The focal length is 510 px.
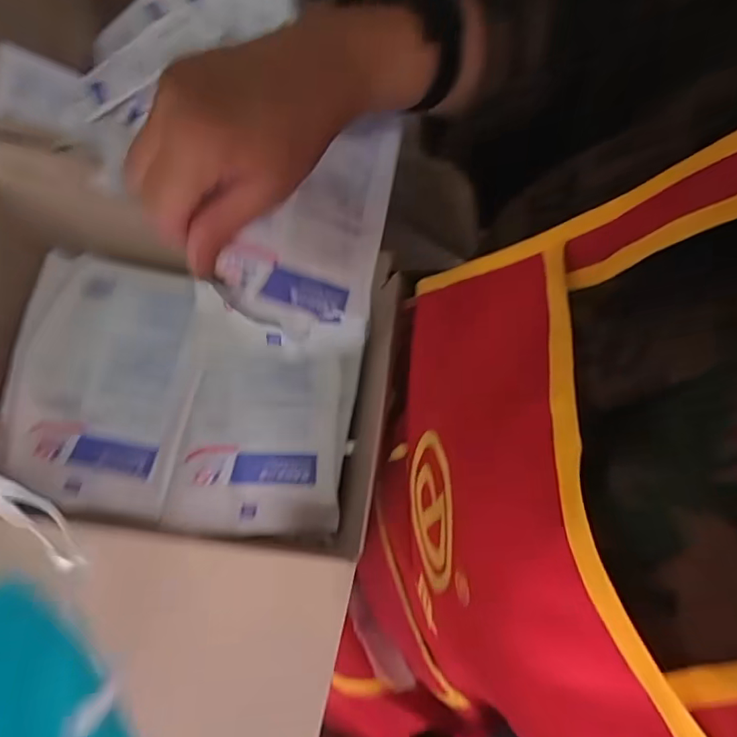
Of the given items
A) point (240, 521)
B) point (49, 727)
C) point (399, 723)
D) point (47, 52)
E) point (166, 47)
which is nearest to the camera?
point (49, 727)

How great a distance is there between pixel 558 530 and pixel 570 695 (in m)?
0.058

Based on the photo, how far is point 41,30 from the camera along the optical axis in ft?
3.043

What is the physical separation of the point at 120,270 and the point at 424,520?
0.999 feet

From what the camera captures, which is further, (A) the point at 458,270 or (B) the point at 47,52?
(B) the point at 47,52

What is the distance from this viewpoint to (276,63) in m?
0.244

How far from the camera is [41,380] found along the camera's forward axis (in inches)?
15.26

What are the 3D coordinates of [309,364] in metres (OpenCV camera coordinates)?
(-0.044, -0.003, 0.382)

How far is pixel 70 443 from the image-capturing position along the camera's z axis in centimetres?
37.1

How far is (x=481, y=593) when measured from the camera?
0.213 meters

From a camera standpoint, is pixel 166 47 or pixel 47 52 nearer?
pixel 166 47

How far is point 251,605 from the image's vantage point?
300 mm

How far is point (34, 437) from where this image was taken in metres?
0.374

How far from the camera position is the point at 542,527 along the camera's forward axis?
0.183m

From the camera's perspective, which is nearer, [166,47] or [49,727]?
[49,727]

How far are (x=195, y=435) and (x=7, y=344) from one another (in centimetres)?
16.9

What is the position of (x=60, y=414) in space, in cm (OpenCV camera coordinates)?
(-22.8, 3.4, 37.9)

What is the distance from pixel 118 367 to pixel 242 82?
0.240 metres

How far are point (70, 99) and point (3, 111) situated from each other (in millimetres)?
94

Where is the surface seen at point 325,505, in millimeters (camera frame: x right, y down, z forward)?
(-32, 100, 375)

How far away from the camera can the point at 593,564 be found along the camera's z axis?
16.6 centimetres

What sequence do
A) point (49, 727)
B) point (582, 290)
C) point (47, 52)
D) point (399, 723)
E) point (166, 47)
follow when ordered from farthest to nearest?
point (47, 52) → point (166, 47) → point (399, 723) → point (582, 290) → point (49, 727)

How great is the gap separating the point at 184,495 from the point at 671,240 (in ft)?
1.072
